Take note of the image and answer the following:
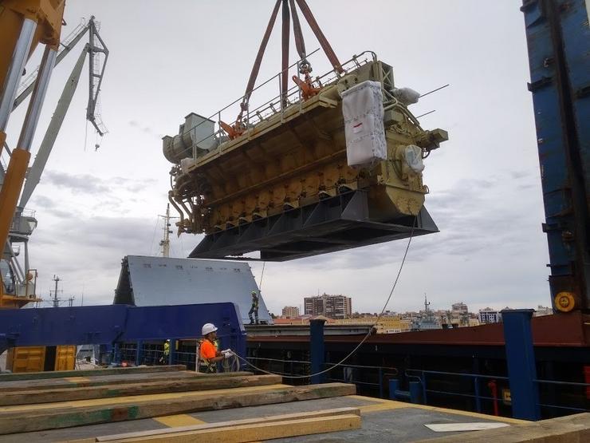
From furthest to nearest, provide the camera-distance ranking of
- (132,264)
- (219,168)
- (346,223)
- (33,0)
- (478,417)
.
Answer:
(132,264)
(219,168)
(346,223)
(33,0)
(478,417)

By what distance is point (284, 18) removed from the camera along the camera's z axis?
1088 cm

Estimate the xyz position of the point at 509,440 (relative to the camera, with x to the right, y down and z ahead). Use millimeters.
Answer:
(785, 798, 1689)

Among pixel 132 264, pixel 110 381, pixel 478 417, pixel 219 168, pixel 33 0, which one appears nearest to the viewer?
pixel 478 417

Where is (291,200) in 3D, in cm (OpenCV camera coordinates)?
(-7, -43, 952)

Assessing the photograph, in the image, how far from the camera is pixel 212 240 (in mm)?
11547

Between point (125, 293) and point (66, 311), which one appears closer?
point (66, 311)

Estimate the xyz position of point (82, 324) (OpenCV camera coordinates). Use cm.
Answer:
(-285, 138, 620)

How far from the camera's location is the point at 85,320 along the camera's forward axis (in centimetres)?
622

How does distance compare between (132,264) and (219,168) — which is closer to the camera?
(219,168)

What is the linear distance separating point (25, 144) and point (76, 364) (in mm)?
13392

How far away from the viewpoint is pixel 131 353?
61.4ft

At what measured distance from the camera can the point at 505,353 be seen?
696 cm

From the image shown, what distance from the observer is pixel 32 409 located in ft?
10.5

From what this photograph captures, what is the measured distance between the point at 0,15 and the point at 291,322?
1914 cm

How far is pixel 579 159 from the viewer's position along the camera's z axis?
279 inches

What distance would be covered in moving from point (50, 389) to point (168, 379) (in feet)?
3.43

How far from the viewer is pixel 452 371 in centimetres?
804

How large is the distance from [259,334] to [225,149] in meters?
6.17

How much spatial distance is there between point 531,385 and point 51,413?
562cm

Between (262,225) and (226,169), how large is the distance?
1686mm

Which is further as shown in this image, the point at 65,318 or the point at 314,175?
the point at 314,175

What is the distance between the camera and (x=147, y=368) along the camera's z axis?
579 cm
